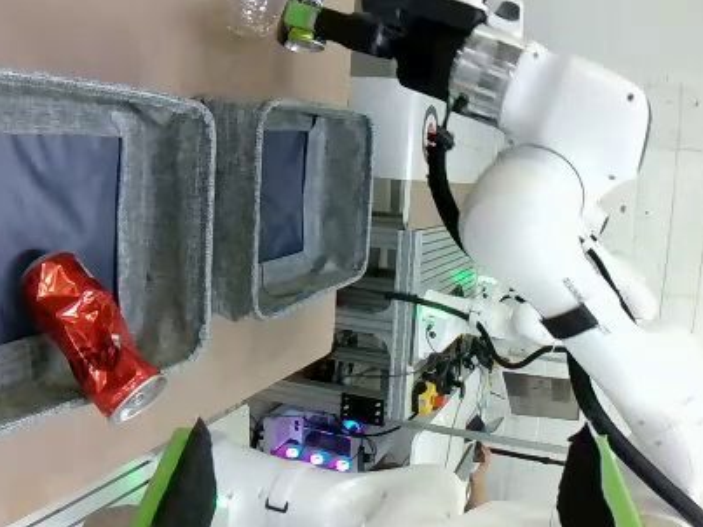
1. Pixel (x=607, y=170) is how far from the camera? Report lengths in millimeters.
516 millimeters.
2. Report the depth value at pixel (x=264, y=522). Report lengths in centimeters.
83.7 centimeters.
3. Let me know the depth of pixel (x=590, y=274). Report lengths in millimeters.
514 millimeters.
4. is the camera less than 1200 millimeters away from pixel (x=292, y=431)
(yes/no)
No.
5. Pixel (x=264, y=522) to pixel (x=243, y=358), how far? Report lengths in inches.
10.2 inches.
